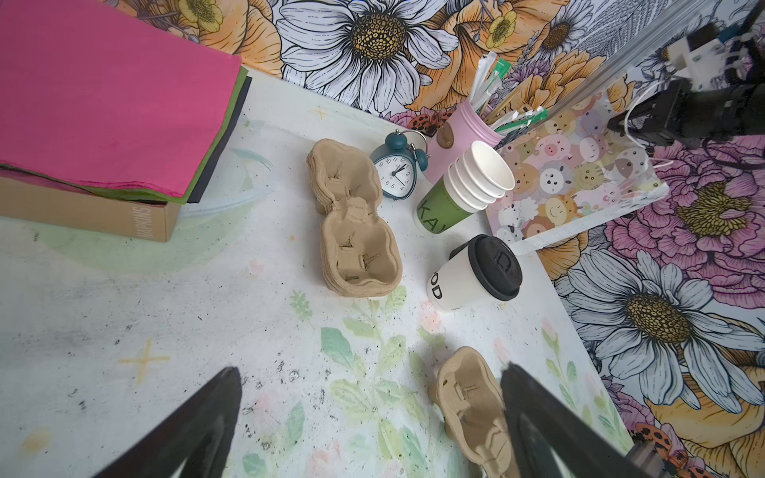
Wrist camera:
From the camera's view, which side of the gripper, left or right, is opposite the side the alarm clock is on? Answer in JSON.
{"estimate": "left"}
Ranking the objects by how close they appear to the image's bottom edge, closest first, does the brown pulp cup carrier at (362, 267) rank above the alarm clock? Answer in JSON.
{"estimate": "yes"}
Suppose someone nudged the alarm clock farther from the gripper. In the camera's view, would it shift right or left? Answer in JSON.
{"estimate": "right"}
